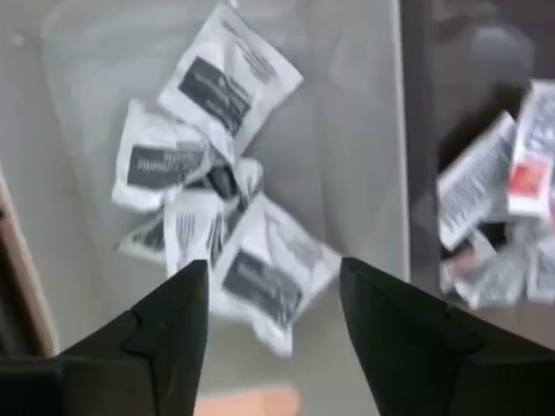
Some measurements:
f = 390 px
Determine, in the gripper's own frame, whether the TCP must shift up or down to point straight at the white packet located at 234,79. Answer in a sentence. For pointing at the white packet located at 234,79, the required vertical shift in the gripper's frame is up.
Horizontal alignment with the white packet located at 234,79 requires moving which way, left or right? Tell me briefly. Going by the photo, left.
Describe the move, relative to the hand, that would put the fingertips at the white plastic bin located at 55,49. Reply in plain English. Should be 0.093 m to the left, 0.061 m up and 0.093 m forward.
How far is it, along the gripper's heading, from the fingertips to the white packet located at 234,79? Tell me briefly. Approximately 0.096 m.
